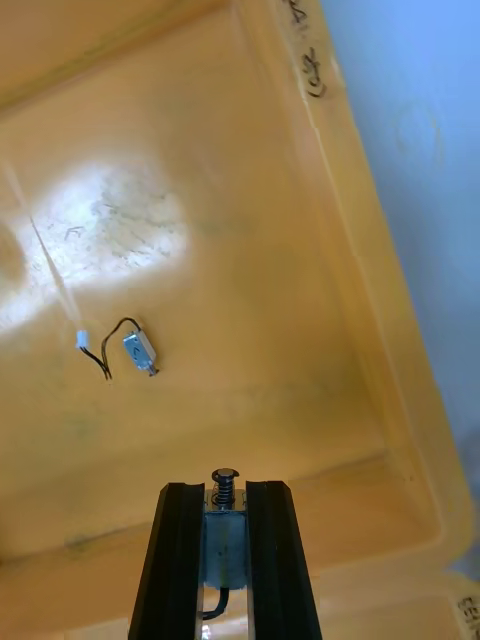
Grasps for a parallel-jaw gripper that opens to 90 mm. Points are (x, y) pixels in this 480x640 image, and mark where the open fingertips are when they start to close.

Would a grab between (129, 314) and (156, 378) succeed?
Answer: No

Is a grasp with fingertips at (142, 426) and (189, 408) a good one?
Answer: No

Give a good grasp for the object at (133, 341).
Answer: [[121, 361], [169, 340]]

